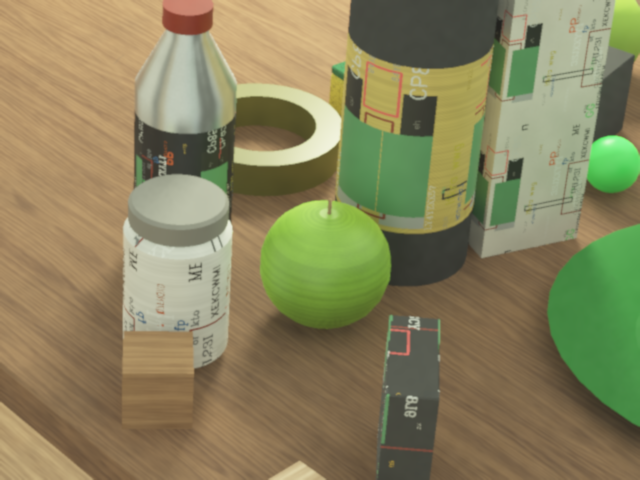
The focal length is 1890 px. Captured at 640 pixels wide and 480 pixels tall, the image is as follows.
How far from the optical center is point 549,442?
1.065 metres

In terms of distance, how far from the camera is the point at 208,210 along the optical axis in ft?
3.455

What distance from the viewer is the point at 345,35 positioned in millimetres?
1465

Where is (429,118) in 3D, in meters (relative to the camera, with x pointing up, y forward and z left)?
(0.072, 1.118, -0.065)

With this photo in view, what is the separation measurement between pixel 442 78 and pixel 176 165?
0.552ft

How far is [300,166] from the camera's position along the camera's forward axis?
125.9 cm

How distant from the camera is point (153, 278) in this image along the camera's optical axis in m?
1.056

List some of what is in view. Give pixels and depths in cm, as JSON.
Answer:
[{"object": "block", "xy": [157, 380], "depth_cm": 103.4}, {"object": "jar", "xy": [179, 261], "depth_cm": 104.7}]

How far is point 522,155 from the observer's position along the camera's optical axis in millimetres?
1183

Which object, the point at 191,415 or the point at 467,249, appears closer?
the point at 191,415

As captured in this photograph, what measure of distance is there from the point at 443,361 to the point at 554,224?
0.155m

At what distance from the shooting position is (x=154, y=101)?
1.115 metres

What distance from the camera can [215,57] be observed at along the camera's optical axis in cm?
111.8

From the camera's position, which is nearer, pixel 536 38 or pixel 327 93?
pixel 536 38

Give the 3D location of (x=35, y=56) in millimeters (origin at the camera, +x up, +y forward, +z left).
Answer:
(137, 1406, 212)

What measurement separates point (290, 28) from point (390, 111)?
14.47 inches

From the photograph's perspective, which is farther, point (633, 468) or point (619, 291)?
point (619, 291)

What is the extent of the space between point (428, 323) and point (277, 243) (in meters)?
0.134
